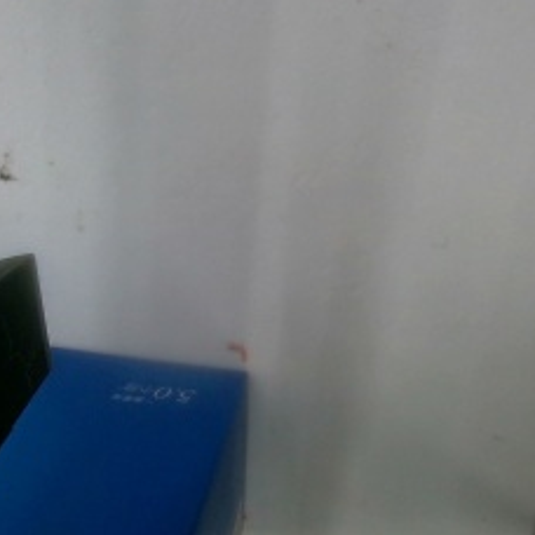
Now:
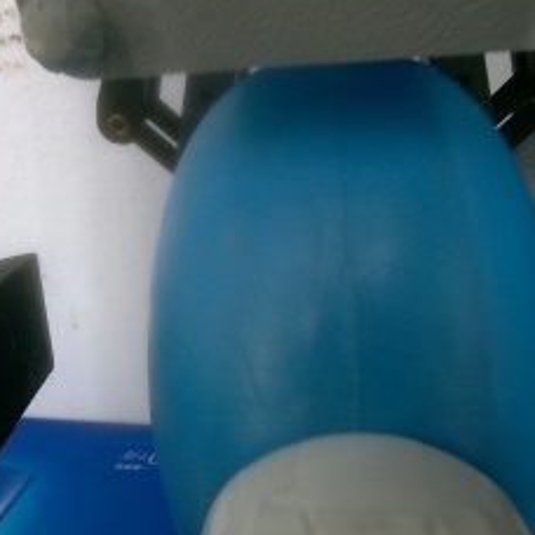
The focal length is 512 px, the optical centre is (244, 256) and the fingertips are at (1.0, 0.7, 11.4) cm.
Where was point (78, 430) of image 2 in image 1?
[74, 360]
